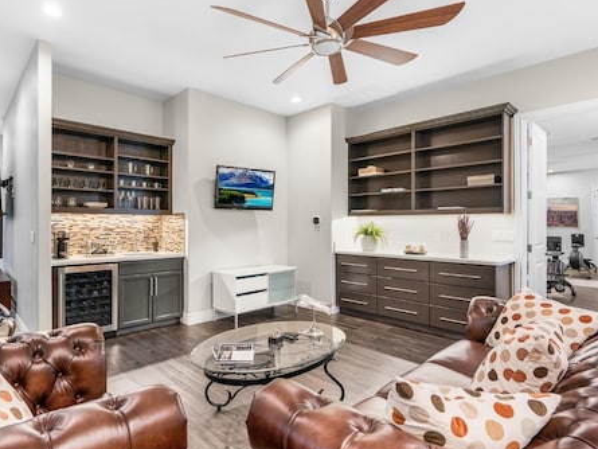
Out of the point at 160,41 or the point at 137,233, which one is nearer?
the point at 160,41

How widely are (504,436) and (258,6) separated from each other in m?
3.10

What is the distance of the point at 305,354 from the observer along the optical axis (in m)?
2.52

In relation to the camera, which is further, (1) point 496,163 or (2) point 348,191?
(2) point 348,191

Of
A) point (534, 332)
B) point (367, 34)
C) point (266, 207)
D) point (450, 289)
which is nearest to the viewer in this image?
point (534, 332)

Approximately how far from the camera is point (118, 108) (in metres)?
4.59

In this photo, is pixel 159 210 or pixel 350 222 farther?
pixel 350 222

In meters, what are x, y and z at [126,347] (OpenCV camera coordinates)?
(-1.81, 1.28, 3.70)

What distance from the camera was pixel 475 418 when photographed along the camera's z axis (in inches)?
41.6

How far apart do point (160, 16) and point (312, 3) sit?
152 cm

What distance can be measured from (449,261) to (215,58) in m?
3.42

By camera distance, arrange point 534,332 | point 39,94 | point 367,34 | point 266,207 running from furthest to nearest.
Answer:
point 266,207, point 39,94, point 367,34, point 534,332

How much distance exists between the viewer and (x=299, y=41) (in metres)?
3.53

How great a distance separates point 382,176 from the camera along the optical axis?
557 centimetres

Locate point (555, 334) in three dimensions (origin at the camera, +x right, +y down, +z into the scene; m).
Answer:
(1.16, 0.50, 1.86)

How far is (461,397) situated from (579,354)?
1.06 metres

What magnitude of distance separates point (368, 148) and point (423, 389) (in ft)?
16.1

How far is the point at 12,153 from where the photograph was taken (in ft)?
14.8

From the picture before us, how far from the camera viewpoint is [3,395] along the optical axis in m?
1.20

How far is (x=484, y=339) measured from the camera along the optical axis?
2717 mm

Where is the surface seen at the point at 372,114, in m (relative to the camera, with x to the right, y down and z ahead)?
(1.06, -1.64, 5.65)

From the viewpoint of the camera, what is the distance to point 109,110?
450 centimetres

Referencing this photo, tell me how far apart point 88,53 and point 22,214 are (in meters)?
1.96
